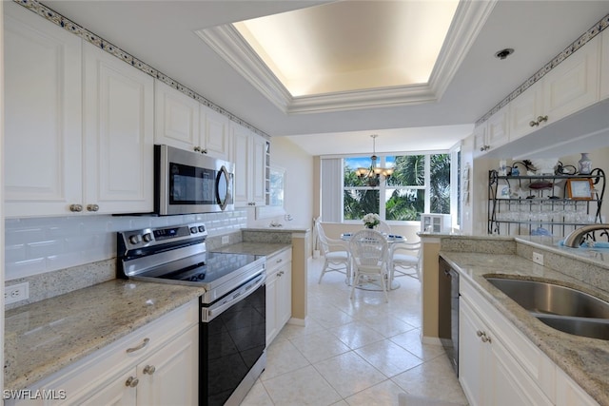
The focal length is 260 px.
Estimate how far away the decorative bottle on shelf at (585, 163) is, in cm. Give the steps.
Opposite edges: (584, 152), (584, 174)
True size ≈ 26.3 cm
Size in pixels = 174 - 152 = 22 px
Distance from the camera = focal length × true size / size in pixels = 260 × 26.3 / 22 = 310.8 cm
